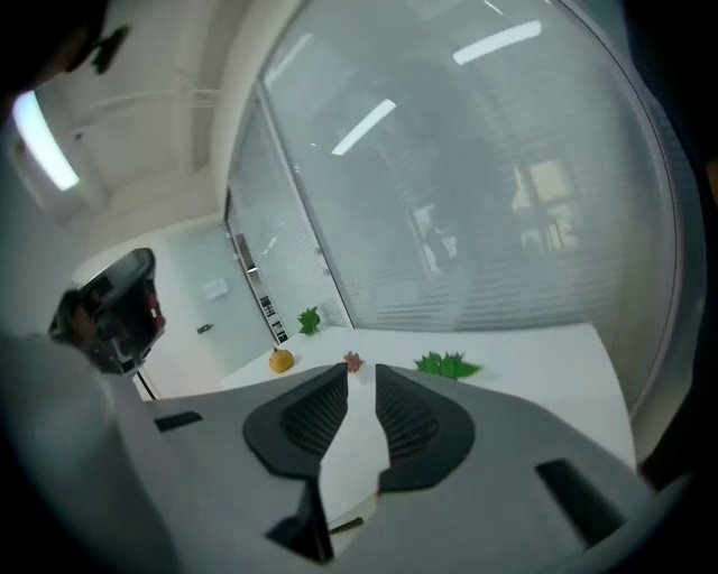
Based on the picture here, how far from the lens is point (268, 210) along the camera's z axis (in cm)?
94.8

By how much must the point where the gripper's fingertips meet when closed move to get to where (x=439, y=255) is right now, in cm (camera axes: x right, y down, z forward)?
(22.1, -13.3, 32.3)

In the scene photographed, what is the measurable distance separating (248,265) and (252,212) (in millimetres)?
1376

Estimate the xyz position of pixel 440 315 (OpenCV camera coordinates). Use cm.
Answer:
(24.5, 9.4, 48.3)

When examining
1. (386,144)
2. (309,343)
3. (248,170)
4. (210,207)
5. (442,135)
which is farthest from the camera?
(210,207)

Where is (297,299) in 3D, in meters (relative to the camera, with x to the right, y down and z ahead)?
(-0.406, 0.100, 1.068)

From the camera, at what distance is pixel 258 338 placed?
2.193 meters

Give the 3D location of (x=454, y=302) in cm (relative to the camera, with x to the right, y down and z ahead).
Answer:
(26.9, 4.9, 44.2)

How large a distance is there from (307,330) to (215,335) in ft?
6.515

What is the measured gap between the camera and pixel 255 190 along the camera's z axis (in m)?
0.997

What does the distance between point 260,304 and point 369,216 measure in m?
2.327

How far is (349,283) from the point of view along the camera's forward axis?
2.284 ft

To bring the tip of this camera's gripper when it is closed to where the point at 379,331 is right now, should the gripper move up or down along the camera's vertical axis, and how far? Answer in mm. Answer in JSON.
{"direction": "down", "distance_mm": 125}

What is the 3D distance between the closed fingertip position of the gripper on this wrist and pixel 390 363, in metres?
0.372

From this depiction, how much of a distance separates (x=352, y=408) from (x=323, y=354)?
304 mm

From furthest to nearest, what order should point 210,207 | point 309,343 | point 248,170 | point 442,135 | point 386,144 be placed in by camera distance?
point 210,207
point 248,170
point 309,343
point 386,144
point 442,135

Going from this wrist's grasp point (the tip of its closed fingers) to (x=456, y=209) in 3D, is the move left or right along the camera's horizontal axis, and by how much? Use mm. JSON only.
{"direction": "right", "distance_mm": 241}

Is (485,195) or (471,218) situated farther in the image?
(471,218)

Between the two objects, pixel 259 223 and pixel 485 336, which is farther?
pixel 259 223

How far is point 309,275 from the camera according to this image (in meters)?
0.863

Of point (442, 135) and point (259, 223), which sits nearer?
point (442, 135)

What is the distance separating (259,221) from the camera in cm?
109.6

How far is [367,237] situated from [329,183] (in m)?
0.263

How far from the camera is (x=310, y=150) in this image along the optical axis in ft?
1.878

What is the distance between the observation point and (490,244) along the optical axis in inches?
13.24

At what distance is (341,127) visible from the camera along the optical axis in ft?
1.472

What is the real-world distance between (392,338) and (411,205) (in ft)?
1.373
